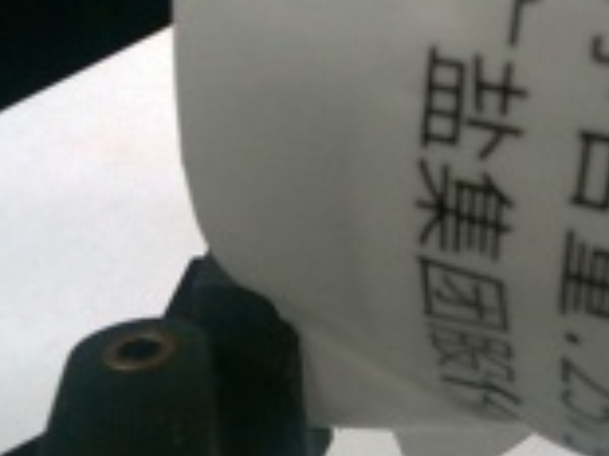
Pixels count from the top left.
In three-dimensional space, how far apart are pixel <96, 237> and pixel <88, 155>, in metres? 0.068 meters
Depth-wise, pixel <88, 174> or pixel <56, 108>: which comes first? Pixel <88, 174>
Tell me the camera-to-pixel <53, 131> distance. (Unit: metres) 0.419 meters
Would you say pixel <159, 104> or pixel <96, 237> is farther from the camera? Pixel <159, 104>
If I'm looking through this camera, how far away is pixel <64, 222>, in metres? 0.352 meters
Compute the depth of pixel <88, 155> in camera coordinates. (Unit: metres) 0.396 meters
